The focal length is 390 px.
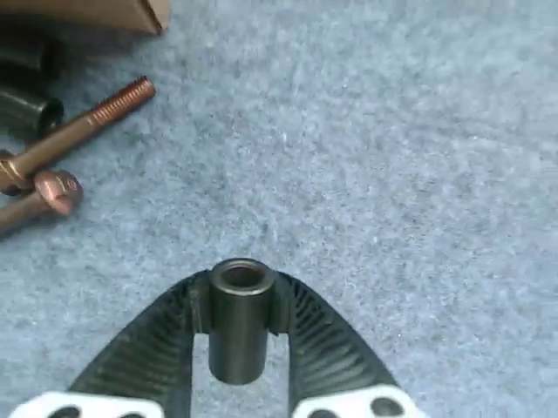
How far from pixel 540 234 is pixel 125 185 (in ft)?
0.622

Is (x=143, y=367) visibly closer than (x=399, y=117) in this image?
Yes

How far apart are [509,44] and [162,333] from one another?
0.188 meters

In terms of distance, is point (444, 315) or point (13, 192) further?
point (444, 315)

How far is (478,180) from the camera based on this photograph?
0.181 metres

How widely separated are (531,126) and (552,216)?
1.68 inches

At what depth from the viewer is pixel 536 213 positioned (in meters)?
0.183

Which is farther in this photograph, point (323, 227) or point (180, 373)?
point (323, 227)

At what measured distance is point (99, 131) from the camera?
171 mm

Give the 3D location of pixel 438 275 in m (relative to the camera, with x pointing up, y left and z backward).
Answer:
(-0.034, -0.077, -0.182)

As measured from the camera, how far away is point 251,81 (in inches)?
6.83

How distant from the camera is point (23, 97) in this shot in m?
0.155

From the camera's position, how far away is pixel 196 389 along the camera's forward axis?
0.584 ft

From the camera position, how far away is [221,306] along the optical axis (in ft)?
0.360

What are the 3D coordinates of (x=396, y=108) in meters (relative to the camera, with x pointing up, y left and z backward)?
(0.042, -0.056, -0.178)

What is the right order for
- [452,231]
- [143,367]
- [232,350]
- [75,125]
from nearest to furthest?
[143,367], [232,350], [75,125], [452,231]

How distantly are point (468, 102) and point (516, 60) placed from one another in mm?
29

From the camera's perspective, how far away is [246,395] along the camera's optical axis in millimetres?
181

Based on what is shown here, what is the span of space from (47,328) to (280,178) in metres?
0.121

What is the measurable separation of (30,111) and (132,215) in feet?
0.184

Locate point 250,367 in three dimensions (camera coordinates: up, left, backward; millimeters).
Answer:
(-49, 6, -118)

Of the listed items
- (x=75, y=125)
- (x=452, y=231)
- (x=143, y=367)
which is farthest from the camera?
(x=452, y=231)

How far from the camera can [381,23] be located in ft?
0.574
